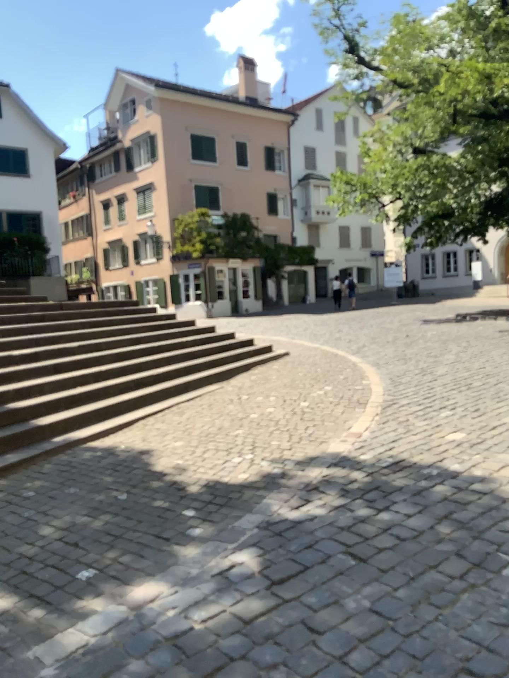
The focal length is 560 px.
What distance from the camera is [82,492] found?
4.12 metres

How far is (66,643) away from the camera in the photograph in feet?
7.93

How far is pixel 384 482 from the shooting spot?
407 centimetres

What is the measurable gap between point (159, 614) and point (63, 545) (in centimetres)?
101

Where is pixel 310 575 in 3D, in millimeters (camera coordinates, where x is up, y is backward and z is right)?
(-1207, -2846, 277)

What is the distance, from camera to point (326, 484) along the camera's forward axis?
4.09 meters

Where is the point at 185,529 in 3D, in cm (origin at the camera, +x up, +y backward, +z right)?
(-120, -350, -44)

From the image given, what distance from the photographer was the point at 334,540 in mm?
3219

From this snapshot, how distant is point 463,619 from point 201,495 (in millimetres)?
2069

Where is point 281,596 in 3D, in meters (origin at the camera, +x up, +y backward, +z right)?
(-1.23, -2.67, 0.12)

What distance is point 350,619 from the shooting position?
245 centimetres

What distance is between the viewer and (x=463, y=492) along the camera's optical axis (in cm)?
378

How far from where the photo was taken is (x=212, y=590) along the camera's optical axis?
2.77 metres

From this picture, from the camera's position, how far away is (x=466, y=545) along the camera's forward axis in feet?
9.98
